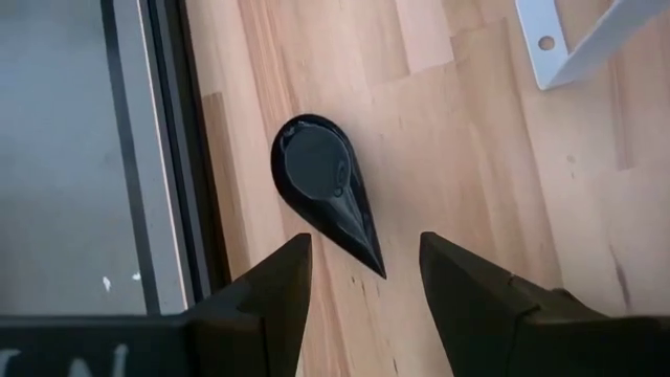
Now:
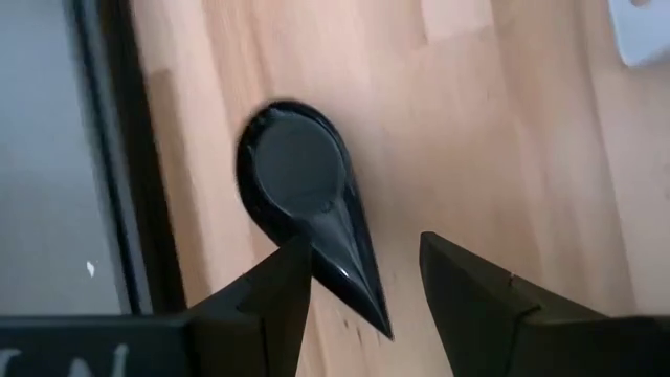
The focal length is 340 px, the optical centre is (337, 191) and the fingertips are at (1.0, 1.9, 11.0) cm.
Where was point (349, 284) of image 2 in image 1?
[355, 240]
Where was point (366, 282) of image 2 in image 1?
[368, 238]
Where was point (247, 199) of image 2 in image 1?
[280, 186]
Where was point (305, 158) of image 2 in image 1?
[323, 155]
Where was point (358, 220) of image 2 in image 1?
[362, 202]
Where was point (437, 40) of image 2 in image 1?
[416, 71]
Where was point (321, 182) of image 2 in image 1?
[334, 174]
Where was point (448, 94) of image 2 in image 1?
[425, 110]
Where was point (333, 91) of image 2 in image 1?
[343, 107]
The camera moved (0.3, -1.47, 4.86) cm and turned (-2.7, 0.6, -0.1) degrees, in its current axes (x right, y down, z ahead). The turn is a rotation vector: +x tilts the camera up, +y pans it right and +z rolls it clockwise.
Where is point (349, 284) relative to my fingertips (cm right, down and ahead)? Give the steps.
In image 1: (355, 240)
Lens distortion: small
Corrected for the turn = (355, 240) rotated by (2.7, -0.6, 0.1) degrees = (351, 224)
Parallax in y = 224 - 284 = -60 px
Pixels from centre = 224 - 191 = 33 px
Depth = (focal length * move down - pixels from centre * move ahead) / parallax = (340 * (-1.47) - 33 * 4.86) / (-60) = (-499.8 - 160.38) / (-60) = -660.18 / (-60) = 11.0 cm
Right of the camera = (x - centre x) * depth / focal length = (349 - 337) * 11.0 / 340 = 0.4 cm
Down from the camera = (y - centre y) * depth / focal length = (284 - 191) * 11.0 / 340 = 3.0 cm
From the fingertips = (right, down, depth) - fingertips = (0.4, 3.0, 11.0) - (1.0, 1.9, 11.0) = (-0.6, 1.1, 0.0) cm
Is that point where the fingertips would close? maybe
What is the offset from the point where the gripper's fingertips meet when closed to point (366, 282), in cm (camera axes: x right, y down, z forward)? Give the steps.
In image 1: (368, 238)
Lens distortion: small
Corrected for the turn = (368, 238) rotated by (2.7, -0.6, 0.1) degrees = (364, 222)
Parallax in y = 222 - 282 = -60 px
Pixels from centre = 222 - 191 = 31 px
Depth = (focal length * move down - pixels from centre * move ahead) / parallax = (340 * (-1.47) - 31 * 4.86) / (-60) = (-499.8 - 150.66) / (-60) = -650.46 / (-60) = 10.8 cm
Right of the camera = (x - centre x) * depth / focal length = (366 - 337) * 10.8 / 340 = 0.9 cm
Down from the camera = (y - centre y) * depth / focal length = (282 - 191) * 10.8 / 340 = 2.9 cm
From the fingertips = (right, down, depth) - fingertips = (0.9, 2.9, 10.8) - (1.0, 1.9, 11.0) = (-0.1, 1.0, -0.2) cm
Is that point where the fingertips would close? yes
